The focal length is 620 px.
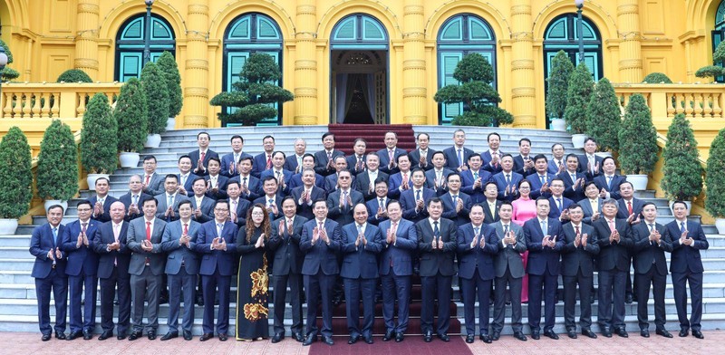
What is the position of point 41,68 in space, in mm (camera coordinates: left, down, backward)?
(9960, -3385, -19328)

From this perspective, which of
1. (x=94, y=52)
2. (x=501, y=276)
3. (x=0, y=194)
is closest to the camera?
(x=501, y=276)

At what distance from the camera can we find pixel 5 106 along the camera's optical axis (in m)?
13.2

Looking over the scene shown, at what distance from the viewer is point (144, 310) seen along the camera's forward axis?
800 cm

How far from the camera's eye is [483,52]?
65.0 ft

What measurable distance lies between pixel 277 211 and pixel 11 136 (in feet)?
16.8

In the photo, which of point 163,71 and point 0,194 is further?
point 163,71

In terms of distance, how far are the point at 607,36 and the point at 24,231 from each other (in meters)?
17.4

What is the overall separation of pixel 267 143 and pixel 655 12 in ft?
51.6

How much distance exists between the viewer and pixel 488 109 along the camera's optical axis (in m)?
17.2

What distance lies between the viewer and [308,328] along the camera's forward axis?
7.37 metres

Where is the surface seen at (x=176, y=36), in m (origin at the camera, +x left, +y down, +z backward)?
(5.86, -4.44, -19.62)

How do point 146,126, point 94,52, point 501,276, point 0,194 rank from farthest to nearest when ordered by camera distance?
point 94,52
point 146,126
point 0,194
point 501,276

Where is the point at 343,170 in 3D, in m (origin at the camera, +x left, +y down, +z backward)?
(0.27, -0.09, -8.58)

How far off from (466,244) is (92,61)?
15.7 metres

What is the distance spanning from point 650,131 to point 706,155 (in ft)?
8.11

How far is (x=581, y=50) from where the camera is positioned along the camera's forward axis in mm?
15133

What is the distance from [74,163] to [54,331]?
13.3ft

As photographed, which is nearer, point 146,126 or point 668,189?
point 668,189

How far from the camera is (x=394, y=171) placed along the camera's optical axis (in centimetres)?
967

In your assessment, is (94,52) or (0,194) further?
(94,52)

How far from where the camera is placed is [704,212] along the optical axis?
35.2ft

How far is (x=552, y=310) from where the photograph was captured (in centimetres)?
759
